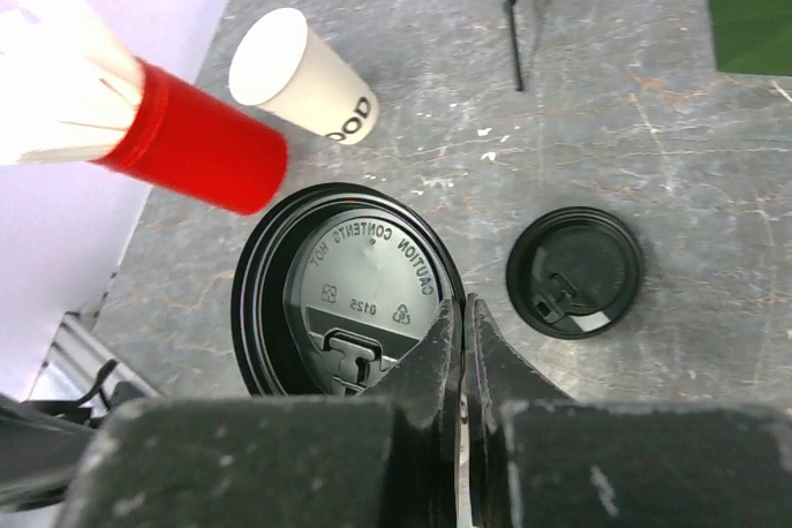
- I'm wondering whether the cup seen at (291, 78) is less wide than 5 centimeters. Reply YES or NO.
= NO.
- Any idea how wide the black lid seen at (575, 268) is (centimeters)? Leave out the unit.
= 8.9
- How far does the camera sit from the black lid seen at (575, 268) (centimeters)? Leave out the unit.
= 34.5
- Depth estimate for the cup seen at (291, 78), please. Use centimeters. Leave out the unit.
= 39.3
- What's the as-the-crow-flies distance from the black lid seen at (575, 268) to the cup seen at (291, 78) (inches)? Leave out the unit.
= 10.4
